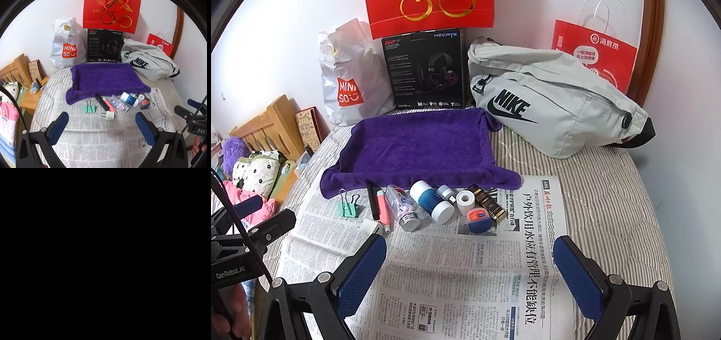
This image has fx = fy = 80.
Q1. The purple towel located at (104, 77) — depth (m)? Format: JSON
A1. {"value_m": 0.419}

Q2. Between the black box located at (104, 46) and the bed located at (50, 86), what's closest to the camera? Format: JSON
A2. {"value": "bed"}

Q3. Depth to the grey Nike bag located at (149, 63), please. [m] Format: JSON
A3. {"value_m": 0.400}

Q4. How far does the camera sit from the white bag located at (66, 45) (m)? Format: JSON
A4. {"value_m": 0.353}

